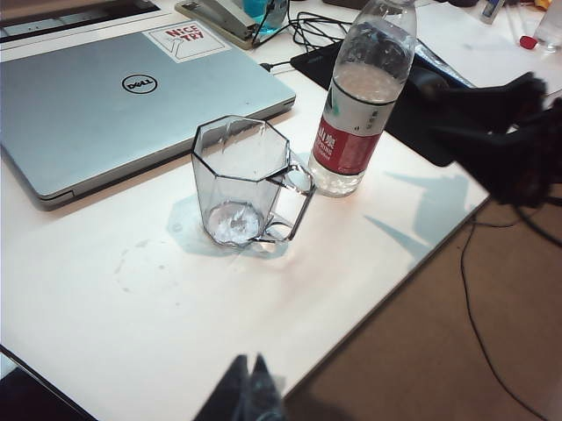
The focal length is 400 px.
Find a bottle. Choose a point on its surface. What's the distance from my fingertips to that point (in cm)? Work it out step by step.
Where the fingertips would meet: at (249, 371), depth ~ 9.5 cm
Bottle: at (373, 61), depth ~ 33.6 cm
Ahead = object depth - fingertip depth = 33.6 - 9.5 = 24.1 cm
Right of the fingertips ~ 8.1 cm
Down from the fingertips ~ -16.4 cm
Total distance = sqrt(ahead**2 + right**2 + down**2) = sqrt(24.1**2 + 8.1**2 + (-16.4)**2) = 30.3 cm
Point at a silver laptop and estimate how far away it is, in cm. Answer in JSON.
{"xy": [97, 111], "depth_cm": 43.8}
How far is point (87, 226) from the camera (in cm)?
36.8
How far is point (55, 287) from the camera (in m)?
0.327
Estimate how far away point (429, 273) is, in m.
1.328
